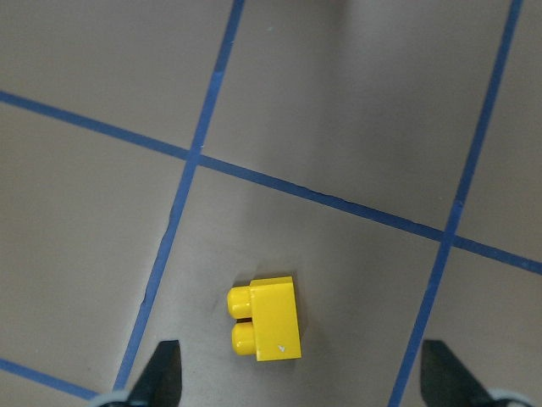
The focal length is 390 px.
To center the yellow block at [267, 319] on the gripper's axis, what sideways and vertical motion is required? Shift 19 millimetres left and 56 millimetres down.
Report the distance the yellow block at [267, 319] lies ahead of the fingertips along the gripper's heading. 161 millimetres more.
